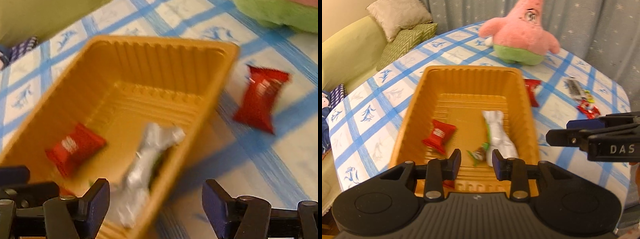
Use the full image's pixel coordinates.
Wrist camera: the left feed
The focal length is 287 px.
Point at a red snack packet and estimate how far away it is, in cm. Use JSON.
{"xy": [74, 149], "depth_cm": 31.9}
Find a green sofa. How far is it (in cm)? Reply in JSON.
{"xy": [3, 5], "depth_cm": 113.8}
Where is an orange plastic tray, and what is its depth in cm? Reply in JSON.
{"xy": [118, 51], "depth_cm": 36.7}
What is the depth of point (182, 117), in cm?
32.5
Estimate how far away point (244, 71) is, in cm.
33.1
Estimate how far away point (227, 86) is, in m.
0.33
